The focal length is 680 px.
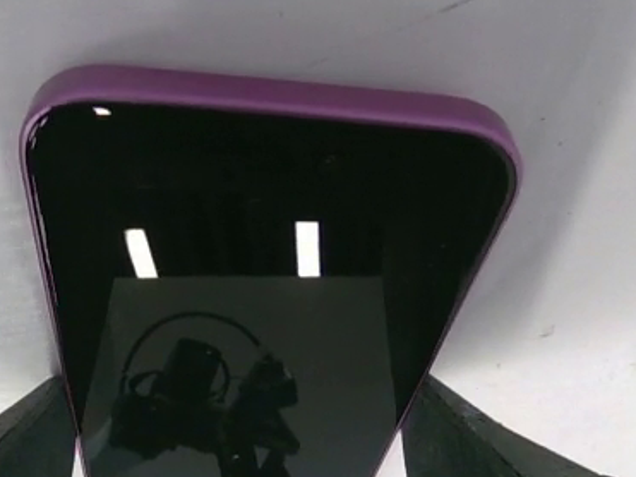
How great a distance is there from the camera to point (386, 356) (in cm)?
12.3

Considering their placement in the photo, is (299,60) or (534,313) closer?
(299,60)

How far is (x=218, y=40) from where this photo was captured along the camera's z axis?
89 mm

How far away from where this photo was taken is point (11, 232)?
107 mm

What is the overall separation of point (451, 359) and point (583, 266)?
0.104 feet

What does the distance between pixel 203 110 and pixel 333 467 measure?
3.61 inches

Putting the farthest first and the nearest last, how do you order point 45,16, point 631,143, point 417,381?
point 417,381
point 631,143
point 45,16

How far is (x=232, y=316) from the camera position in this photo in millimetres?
111

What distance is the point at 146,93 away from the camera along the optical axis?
8.6 centimetres

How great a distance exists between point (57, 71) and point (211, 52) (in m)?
0.02

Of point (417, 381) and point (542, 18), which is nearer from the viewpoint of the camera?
point (542, 18)

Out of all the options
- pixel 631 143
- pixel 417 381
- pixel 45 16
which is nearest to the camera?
pixel 45 16

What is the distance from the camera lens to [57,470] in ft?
0.38

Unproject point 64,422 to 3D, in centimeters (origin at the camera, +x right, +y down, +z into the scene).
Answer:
(-4.8, 3.5, 12.2)

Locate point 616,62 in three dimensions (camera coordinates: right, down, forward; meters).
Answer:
(0.040, -0.024, 0.098)

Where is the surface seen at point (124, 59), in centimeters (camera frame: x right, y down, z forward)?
(-2.6, -2.4, 8.9)

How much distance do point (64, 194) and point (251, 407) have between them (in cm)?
5.8

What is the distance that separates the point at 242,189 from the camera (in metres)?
0.09

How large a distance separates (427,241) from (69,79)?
2.20 inches

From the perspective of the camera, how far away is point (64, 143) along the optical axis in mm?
87

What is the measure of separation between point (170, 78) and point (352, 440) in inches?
3.38

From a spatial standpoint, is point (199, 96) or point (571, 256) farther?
point (571, 256)

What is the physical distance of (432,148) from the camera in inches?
3.71
